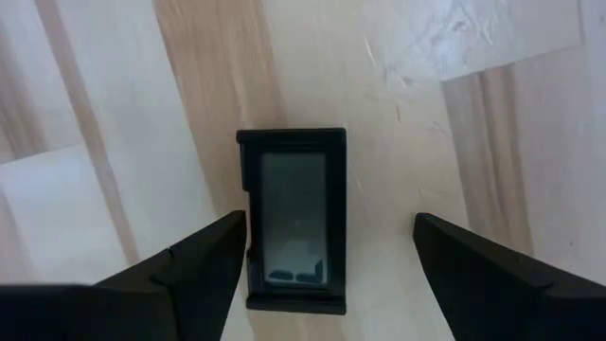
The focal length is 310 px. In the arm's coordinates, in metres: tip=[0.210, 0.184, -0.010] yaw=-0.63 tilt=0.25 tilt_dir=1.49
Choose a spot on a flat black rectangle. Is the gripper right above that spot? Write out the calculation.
Flat black rectangle: pixel (291, 220)
Spot straight below the gripper: (332, 225)
Offset right in the image ≈ -0.015 m
Offset up in the image ≈ 0.002 m
Image right, in the arm's axes = (cos(yaw), sin(yaw)) = (cos(-0.63), sin(-0.63)) = (0.808, -0.589)
Image up, in the arm's axes = (-sin(yaw), cos(yaw)) = (0.589, 0.808)
Move = offset right · image right + offset up · image up = -0.015 · (0.808, -0.589) + 0.002 · (0.589, 0.808) = (-0.011, 0.010) m
Goal = tip + move = (0.210, 0.184) + (-0.011, 0.010) = (0.199, 0.194) m
Length of the move = √((-0.011)² + 0.010²) = 0.015 m
Lined up (within 0.02 m)? 0.015 < 0.02, so yes
